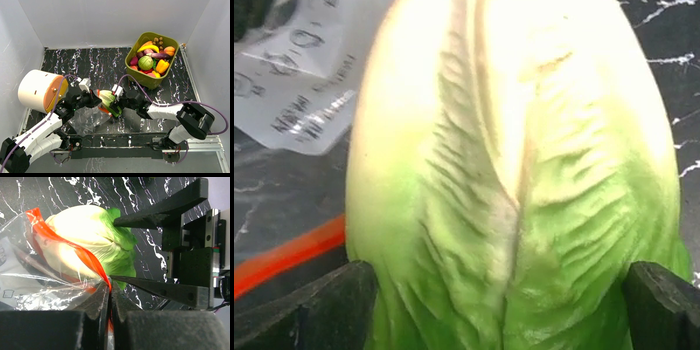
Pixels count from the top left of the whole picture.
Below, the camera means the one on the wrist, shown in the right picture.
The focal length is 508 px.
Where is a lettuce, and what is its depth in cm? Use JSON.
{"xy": [510, 160], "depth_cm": 12.9}
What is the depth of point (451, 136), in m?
0.133
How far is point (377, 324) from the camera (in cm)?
14.3
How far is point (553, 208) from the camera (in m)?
0.132
